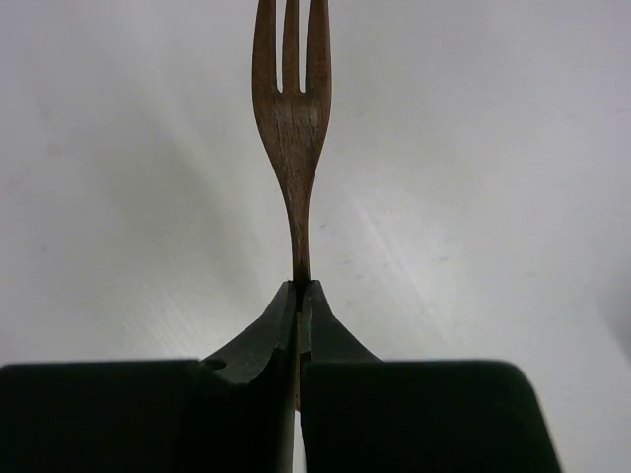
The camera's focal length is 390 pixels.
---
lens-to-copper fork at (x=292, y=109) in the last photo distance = 115 millimeters.
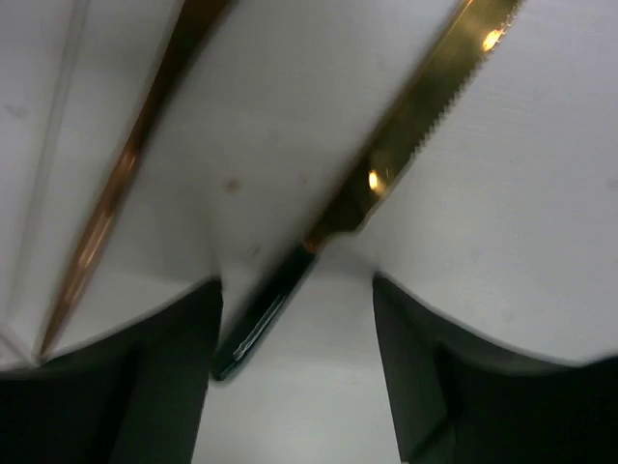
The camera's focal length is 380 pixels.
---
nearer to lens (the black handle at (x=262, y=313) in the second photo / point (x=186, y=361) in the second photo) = Point (x=186, y=361) in the second photo.
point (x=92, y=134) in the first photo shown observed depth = 239 millimeters.
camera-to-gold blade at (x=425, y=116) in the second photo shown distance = 119 millimeters.
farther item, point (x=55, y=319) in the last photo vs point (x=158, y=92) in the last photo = Point (x=55, y=319) in the last photo.
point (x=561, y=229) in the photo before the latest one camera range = 278 millimeters.
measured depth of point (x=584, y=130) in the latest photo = 119 millimeters.
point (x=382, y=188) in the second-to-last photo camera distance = 262 millimeters.
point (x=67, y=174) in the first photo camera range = 241 millimeters.
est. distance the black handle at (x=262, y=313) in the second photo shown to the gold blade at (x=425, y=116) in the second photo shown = 99 millimeters.
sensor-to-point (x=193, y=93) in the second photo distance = 117 millimeters.
